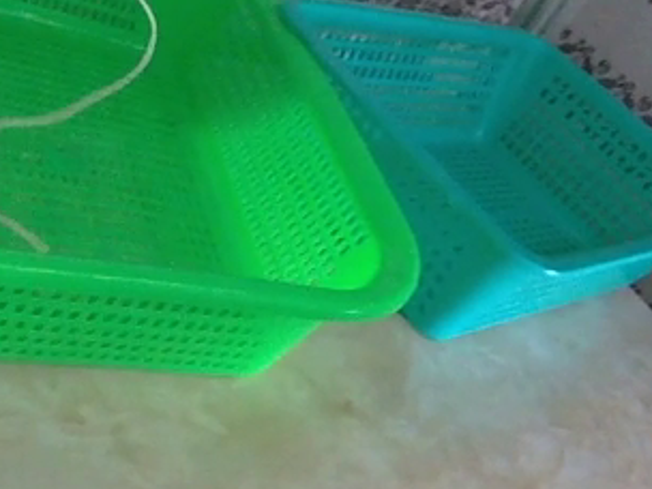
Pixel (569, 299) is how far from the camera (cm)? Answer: 63.4
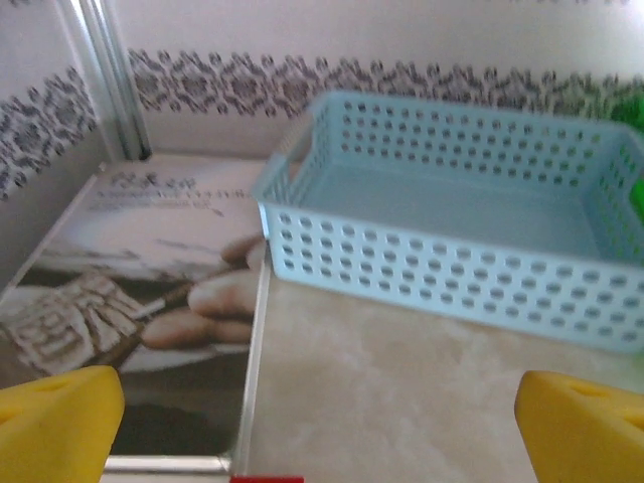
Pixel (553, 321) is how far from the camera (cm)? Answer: 26.8
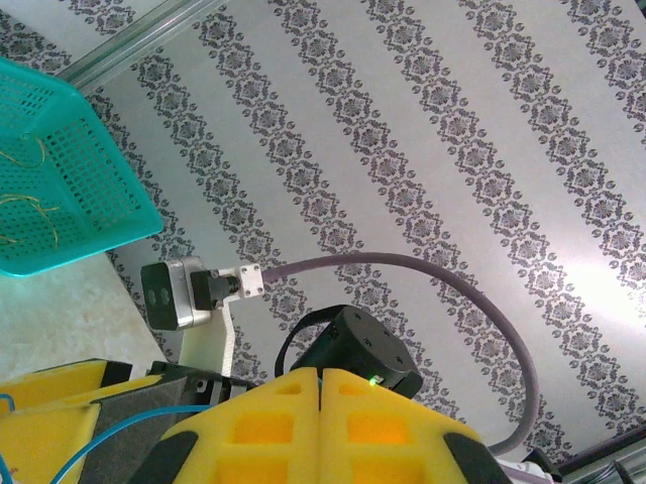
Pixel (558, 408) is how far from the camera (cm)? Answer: 67.4
